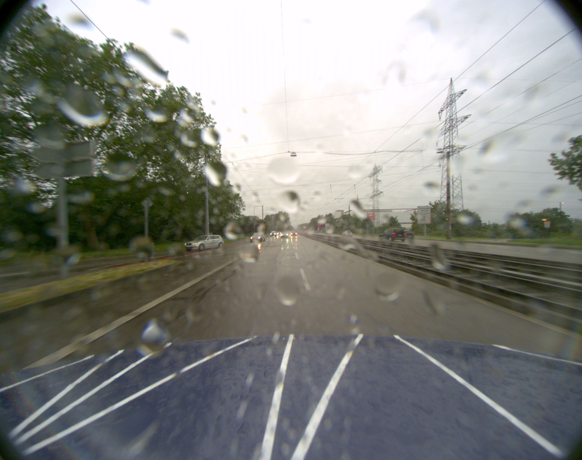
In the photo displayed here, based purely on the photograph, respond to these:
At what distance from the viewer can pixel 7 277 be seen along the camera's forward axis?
30.1 feet

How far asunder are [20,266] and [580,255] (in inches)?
1313

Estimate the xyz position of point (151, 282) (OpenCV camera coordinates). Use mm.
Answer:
(-4934, 1757, 7143)

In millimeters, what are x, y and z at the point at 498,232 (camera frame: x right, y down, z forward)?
(38488, 29, 38112)

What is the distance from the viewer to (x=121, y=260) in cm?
1442

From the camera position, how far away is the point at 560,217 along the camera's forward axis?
1594 inches

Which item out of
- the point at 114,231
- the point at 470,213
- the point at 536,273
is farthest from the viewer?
the point at 470,213

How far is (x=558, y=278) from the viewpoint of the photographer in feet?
22.9

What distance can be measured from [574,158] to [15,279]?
3656 centimetres

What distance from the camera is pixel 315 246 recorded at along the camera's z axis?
2037cm

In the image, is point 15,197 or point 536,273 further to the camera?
point 15,197

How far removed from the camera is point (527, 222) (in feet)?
137

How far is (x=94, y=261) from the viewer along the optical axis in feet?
47.3

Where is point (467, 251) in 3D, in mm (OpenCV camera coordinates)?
(12357, 1322, 14427)

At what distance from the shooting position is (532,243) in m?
20.8

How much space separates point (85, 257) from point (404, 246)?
25368 millimetres

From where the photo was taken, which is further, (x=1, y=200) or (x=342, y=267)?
(x=1, y=200)

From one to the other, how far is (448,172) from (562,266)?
23973 millimetres

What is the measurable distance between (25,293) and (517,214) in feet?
221

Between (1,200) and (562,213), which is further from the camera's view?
(562,213)

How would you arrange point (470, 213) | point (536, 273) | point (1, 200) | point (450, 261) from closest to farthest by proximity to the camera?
1. point (536, 273)
2. point (450, 261)
3. point (1, 200)
4. point (470, 213)

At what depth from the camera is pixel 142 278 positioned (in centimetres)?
781

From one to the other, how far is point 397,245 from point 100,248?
2783 centimetres
